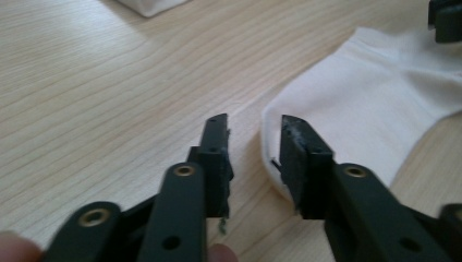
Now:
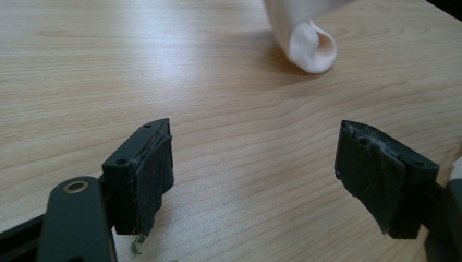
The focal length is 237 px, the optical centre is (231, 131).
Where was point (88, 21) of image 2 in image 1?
out of view
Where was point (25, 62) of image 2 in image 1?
out of view
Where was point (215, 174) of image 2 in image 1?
[68, 142]
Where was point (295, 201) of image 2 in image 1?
[162, 143]
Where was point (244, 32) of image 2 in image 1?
out of view
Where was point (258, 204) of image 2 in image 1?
[120, 158]
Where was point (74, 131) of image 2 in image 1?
out of view
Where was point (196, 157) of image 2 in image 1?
[45, 131]
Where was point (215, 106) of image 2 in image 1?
[64, 67]
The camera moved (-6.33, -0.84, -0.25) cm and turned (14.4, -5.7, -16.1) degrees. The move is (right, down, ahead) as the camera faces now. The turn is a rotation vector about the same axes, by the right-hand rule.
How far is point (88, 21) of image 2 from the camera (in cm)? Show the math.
Same point in image 1: out of view, so can't triangulate
Depth ≈ 18.0 cm
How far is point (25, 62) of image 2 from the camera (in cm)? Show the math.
Same point in image 1: out of view, so can't triangulate
Depth ≈ 14.1 cm
